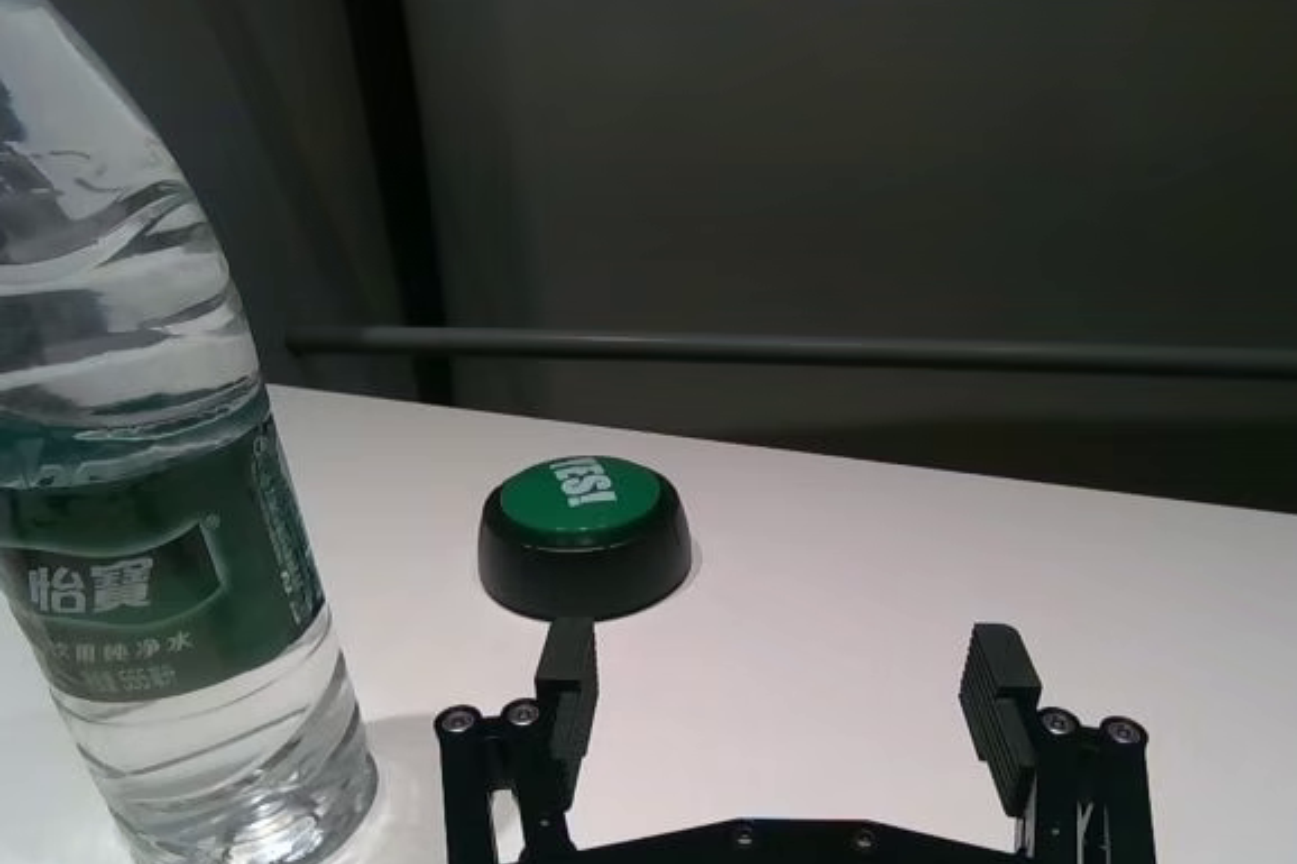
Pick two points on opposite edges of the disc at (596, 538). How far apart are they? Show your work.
Physical span ~ 8.1 cm
Opposite edges: (479, 538), (690, 538)
Apparent span = 690 - 479 = 211 px
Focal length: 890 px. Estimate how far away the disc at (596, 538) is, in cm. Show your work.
Depth = focal length * physical span / apparent span = 890 * 8.1 / 211 = 34.2 cm
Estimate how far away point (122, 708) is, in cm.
18.4
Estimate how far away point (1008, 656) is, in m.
0.159
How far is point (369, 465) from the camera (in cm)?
44.7
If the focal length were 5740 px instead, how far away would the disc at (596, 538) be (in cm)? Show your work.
Depth = focal length * physical span / apparent span = 5740 * 8.1 / 211 = 220.4 cm
